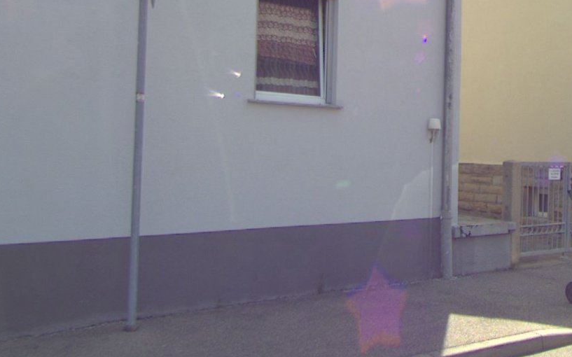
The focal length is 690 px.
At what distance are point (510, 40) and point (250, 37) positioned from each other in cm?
638

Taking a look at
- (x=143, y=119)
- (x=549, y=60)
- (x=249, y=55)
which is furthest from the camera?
(x=549, y=60)

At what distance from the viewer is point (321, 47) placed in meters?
6.74

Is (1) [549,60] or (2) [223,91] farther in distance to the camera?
(1) [549,60]

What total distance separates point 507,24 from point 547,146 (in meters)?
2.20

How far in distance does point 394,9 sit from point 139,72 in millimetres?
2722

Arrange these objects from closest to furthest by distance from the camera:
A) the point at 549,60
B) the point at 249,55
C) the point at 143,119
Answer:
1. the point at 143,119
2. the point at 249,55
3. the point at 549,60

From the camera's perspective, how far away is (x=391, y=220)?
7083 millimetres

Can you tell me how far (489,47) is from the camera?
1147cm

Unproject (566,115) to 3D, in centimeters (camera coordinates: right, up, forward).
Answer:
(429, 91, 1005)

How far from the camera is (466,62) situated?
12.0m

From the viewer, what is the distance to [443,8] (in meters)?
7.25

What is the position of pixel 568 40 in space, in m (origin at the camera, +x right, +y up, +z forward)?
(4.34, 2.04, 10.01)

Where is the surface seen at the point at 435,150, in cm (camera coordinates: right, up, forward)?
(161, 29, 735)

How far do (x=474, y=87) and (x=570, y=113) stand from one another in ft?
7.13

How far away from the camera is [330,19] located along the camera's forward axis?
6693 millimetres

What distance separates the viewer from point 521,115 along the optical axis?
10866 millimetres

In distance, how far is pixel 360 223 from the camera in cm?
695

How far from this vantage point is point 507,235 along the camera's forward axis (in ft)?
26.2

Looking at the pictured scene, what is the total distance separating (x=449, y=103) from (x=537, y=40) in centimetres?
405

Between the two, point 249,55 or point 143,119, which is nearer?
point 143,119

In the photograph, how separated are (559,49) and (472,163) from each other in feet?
8.44
